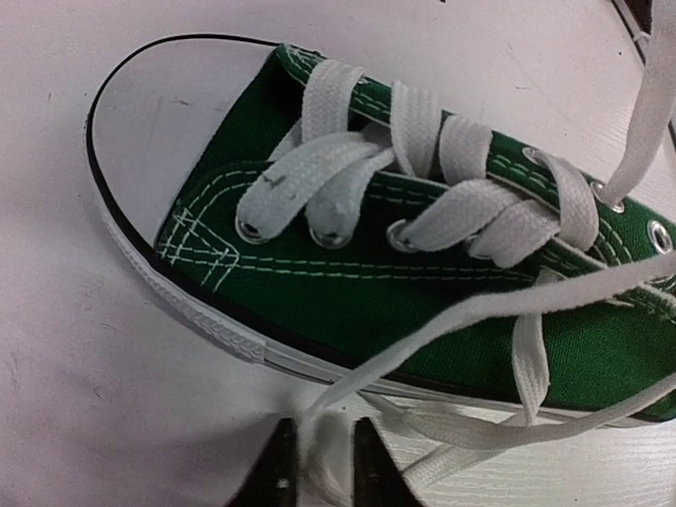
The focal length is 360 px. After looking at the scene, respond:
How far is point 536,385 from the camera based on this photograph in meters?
0.07

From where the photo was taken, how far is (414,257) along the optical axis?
8.0 centimetres

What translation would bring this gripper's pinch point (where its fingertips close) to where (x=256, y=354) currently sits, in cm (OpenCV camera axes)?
(-2.1, -2.1, 0.4)

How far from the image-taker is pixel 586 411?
0.269ft

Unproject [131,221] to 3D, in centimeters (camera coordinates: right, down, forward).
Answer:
(-5.0, -0.7, 8.2)

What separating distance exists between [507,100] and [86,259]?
0.639 ft

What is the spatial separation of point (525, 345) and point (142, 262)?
0.10m

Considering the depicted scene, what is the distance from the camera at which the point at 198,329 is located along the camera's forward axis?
107mm

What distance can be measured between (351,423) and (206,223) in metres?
0.07

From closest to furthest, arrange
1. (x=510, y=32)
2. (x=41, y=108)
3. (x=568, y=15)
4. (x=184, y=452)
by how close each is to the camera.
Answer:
(x=184, y=452)
(x=41, y=108)
(x=510, y=32)
(x=568, y=15)

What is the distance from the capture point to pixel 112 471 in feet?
0.29

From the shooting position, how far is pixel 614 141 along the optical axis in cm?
15.5

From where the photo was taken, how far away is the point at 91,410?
0.307ft

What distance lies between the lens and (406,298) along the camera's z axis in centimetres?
8.2

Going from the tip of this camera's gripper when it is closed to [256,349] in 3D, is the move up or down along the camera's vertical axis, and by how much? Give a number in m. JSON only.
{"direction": "up", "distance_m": 0.025}

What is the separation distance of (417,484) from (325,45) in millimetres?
181

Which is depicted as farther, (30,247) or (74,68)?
(74,68)

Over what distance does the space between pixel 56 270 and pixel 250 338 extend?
0.09 metres

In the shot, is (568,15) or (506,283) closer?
(506,283)

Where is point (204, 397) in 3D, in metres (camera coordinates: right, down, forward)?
(-0.038, 0.046, 0.100)

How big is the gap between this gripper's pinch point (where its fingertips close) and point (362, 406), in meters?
0.01

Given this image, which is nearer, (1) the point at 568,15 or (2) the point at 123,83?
(2) the point at 123,83

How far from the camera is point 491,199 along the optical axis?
0.198ft

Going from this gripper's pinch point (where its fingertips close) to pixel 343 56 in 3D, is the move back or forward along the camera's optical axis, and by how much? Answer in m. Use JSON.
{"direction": "forward", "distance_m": 0.055}

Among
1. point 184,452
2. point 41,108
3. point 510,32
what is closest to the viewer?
point 184,452

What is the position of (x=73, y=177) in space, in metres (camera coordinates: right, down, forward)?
(-0.103, -0.028, 0.118)

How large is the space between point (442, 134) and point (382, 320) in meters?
0.04
